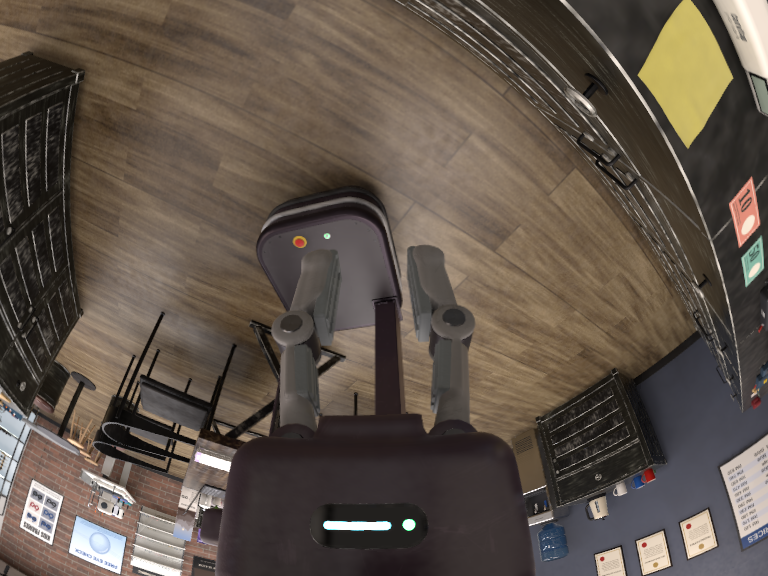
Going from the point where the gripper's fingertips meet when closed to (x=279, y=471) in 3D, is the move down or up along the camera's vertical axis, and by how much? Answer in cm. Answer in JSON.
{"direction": "down", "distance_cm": 3.5}

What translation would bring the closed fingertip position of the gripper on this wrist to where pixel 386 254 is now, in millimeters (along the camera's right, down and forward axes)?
(12, -114, 1036)

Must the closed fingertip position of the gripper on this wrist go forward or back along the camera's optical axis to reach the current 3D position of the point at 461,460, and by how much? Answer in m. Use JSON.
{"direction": "back", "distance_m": 0.067}

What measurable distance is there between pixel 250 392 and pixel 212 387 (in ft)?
1.064

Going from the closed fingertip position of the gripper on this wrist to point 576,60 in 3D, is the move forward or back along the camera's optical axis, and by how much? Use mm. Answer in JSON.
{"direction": "forward", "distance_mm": 185}

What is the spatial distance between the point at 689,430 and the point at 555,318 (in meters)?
1.803

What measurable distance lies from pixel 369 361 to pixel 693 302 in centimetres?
184.5

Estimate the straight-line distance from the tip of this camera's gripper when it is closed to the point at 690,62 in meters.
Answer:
0.416

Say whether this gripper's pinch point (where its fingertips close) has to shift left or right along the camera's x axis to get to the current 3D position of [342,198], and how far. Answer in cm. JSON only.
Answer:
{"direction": "left", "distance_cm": 13.7}

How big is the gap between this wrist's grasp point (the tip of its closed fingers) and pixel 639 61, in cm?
34.8

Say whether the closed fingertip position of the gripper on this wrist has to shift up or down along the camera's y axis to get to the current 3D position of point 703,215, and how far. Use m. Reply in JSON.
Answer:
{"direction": "up", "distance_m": 0.103}

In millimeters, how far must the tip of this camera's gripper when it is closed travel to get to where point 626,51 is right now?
336

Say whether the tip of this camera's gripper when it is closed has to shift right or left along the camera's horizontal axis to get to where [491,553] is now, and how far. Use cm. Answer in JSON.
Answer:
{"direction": "right", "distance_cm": 2.1}

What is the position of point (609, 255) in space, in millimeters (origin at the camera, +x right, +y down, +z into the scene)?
(1196, -172, 1498)

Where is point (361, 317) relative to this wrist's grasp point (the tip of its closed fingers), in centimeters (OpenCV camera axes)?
(-8.8, 12.3, 124.8)

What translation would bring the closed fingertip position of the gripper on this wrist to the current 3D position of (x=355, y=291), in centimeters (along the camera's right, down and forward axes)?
(-10.4, 1.5, 114.9)

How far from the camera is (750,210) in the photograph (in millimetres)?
302

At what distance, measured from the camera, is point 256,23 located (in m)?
0.813

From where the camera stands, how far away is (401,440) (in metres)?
0.059

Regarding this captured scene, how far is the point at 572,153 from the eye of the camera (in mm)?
1143
